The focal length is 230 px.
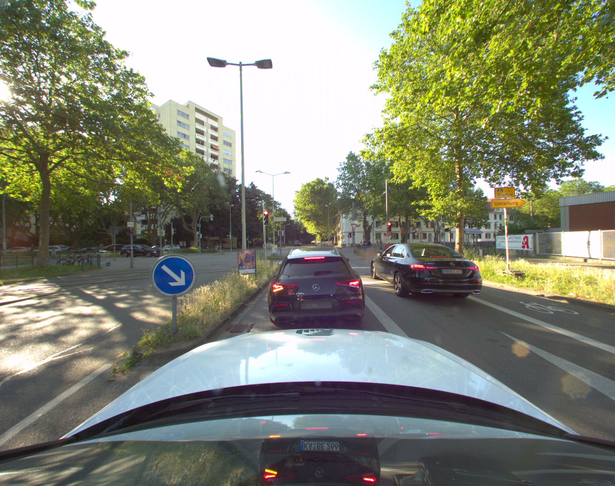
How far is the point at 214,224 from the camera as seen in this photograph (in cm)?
5429

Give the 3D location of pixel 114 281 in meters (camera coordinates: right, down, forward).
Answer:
(-9.01, 1.78, 10.50)

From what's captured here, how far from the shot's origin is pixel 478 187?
5190cm

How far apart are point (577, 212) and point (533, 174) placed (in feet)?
35.3

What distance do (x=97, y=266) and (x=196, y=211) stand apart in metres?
32.1

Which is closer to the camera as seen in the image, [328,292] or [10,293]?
[328,292]

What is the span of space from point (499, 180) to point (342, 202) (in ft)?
92.9

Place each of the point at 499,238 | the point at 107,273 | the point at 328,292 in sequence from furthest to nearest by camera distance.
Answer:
the point at 499,238, the point at 107,273, the point at 328,292

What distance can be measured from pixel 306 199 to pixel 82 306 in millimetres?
62956

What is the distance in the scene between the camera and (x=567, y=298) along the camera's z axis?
5793 mm

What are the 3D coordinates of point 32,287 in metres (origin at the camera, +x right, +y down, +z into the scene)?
(-11.24, 1.80, 9.25)

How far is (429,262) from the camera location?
5.39 metres

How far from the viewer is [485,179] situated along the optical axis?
17.5m

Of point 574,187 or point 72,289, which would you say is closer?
point 72,289

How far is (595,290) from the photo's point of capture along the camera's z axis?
5818 mm

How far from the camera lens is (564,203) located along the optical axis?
20.4 m

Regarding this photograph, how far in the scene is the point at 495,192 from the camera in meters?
8.76

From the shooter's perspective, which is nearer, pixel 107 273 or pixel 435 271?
pixel 435 271

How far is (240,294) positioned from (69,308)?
452 centimetres

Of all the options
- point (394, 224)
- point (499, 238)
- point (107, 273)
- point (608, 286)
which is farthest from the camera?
point (394, 224)

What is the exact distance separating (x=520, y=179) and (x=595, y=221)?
31.8 ft

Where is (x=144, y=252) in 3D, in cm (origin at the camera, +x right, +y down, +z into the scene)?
(-1928, 128, 2655)

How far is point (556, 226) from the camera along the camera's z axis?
23687mm
